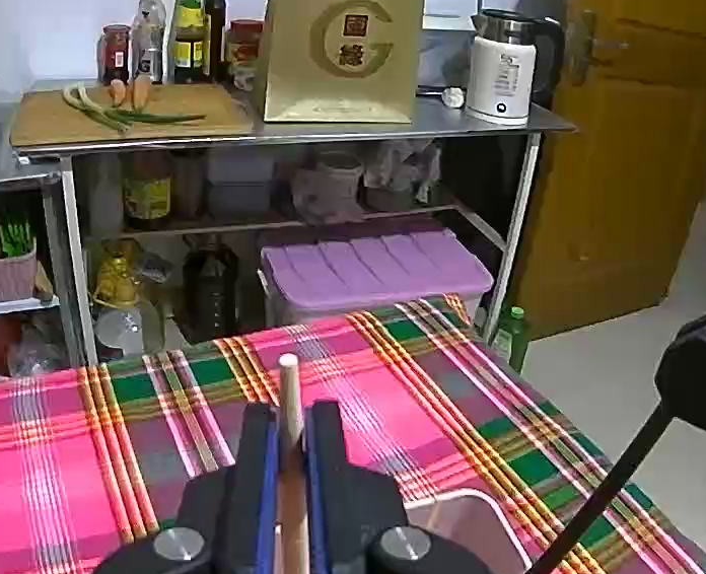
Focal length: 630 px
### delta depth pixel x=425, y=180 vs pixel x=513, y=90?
0.40 m

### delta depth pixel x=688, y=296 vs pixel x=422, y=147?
0.62 m

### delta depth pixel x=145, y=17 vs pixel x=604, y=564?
0.86 m

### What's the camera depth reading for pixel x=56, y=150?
0.95 m

